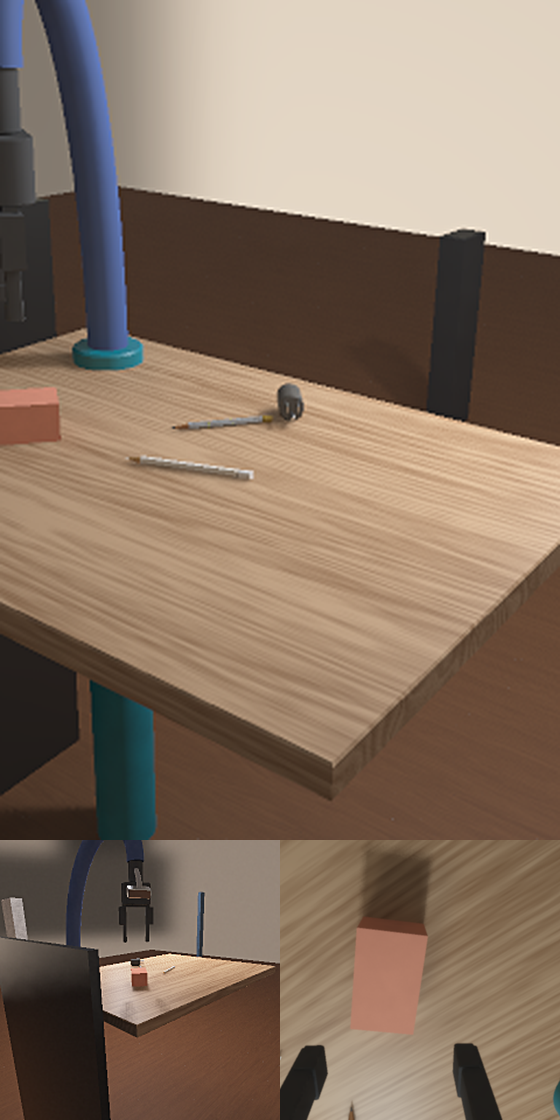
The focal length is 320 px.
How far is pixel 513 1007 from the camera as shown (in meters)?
0.30

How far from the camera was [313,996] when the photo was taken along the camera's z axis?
28.4cm

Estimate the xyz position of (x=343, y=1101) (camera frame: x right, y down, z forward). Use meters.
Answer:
(-0.080, 0.127, 0.330)

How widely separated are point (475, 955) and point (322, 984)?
0.14m

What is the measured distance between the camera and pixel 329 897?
0.25 meters

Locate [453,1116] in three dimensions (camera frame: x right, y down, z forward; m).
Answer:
(0.037, 0.148, 0.346)

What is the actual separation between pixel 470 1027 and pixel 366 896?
154mm

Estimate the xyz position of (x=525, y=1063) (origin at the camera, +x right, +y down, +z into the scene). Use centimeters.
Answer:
(10.7, 8.5, 32.5)

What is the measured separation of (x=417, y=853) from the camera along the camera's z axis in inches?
9.65

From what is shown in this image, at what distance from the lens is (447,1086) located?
0.33m

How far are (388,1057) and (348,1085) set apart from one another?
0.175 ft

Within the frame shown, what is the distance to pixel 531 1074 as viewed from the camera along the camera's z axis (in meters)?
0.33

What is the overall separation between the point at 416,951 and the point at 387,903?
55 millimetres

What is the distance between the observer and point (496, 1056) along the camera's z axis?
320 millimetres

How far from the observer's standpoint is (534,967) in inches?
11.26

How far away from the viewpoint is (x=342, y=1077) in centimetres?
31.9

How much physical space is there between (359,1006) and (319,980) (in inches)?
2.31
